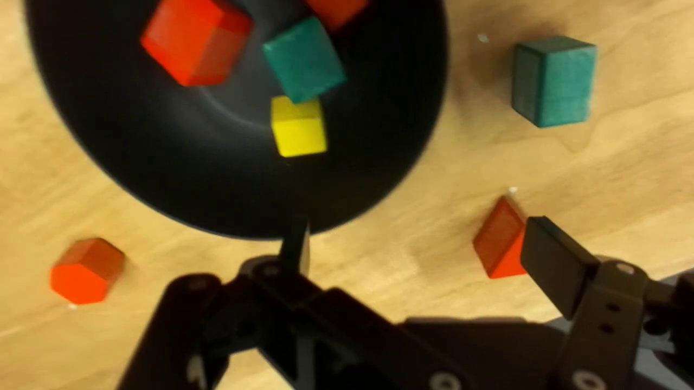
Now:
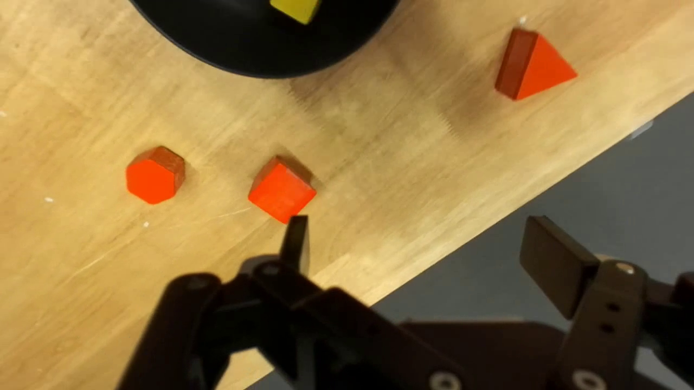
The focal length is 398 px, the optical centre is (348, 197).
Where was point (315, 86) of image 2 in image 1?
hidden
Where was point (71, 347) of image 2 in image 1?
out of view
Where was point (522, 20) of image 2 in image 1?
[513, 190]
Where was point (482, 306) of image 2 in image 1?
out of view
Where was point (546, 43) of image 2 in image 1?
hidden
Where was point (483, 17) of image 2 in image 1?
[475, 180]
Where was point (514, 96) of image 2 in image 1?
[488, 270]
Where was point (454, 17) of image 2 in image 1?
[445, 174]
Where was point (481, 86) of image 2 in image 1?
[459, 239]
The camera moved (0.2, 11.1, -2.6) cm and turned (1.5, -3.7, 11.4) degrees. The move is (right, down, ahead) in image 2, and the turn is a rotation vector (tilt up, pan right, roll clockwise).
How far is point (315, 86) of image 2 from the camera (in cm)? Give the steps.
In image 1: hidden, so can't triangulate
Depth by eye ≈ 30.9 cm
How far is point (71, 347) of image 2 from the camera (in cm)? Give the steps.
In image 1: out of view, so can't triangulate
Depth by eye ≈ 40.7 cm
